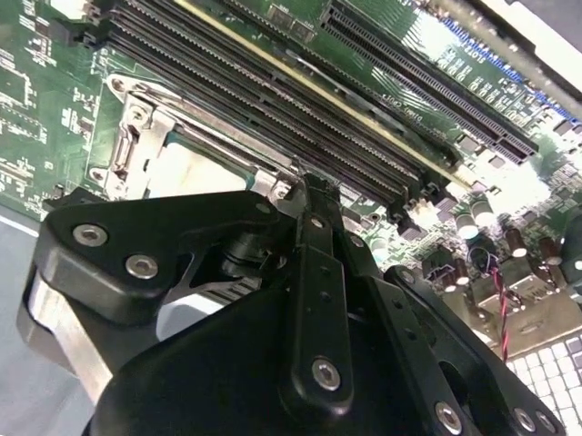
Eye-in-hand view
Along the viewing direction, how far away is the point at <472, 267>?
Approximately 181 mm.
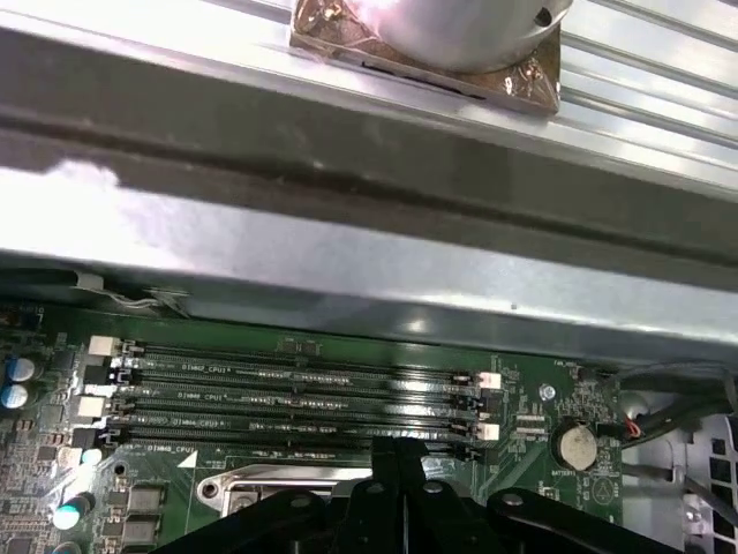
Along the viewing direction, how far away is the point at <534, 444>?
Approximately 210 mm.
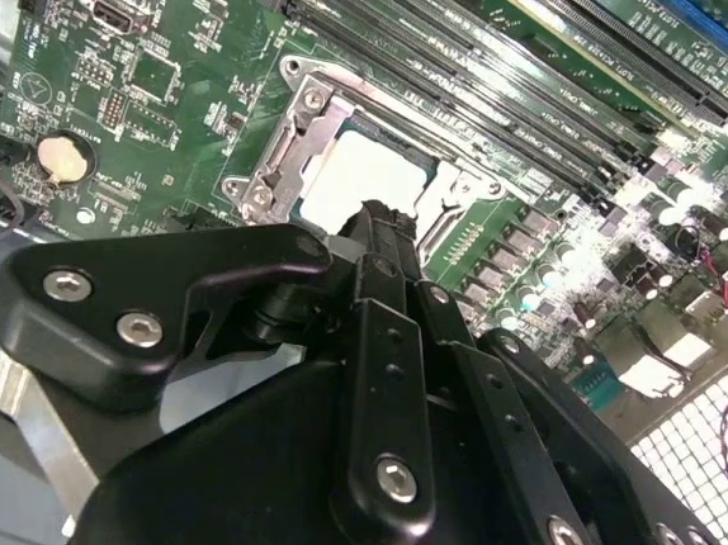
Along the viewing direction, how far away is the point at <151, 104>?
Approximately 193 mm.
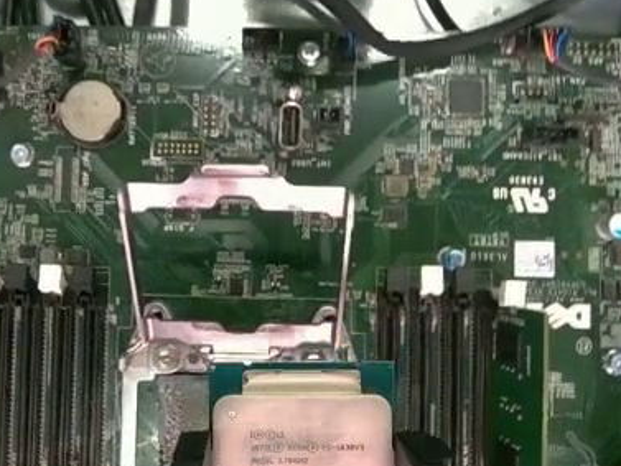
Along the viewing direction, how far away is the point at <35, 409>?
Approximately 204 mm.
